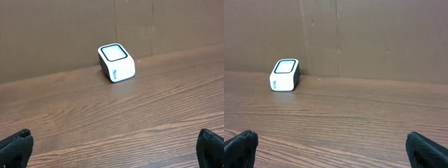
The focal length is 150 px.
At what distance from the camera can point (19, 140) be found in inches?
3.19

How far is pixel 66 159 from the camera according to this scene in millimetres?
268

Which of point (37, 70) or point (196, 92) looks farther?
point (37, 70)

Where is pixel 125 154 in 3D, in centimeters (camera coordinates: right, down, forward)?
(2.4, 12.5, 26.7)

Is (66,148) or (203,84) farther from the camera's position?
(203,84)

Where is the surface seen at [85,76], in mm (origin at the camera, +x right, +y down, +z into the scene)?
(-98, -28, 550)

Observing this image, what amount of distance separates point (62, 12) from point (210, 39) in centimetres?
63.2

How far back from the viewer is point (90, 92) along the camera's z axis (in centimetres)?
45.5

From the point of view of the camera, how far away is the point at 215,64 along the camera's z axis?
524 millimetres

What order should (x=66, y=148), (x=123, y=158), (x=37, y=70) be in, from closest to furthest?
(x=123, y=158)
(x=66, y=148)
(x=37, y=70)

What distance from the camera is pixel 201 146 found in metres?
0.090

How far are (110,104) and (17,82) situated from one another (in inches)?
15.79

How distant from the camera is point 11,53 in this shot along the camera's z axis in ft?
1.854

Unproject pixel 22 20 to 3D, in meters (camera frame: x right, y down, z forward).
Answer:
(-0.315, -0.224, 0.516)

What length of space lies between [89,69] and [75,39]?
12.5 centimetres

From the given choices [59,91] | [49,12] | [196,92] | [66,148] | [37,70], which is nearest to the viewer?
[66,148]

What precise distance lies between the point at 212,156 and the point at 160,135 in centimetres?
22.7

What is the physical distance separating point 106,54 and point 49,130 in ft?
0.936

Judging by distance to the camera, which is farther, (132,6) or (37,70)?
(37,70)

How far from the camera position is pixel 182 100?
38.0 cm

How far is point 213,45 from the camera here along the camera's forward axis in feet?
2.202

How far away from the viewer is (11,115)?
0.396 meters

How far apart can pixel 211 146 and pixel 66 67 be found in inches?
23.84
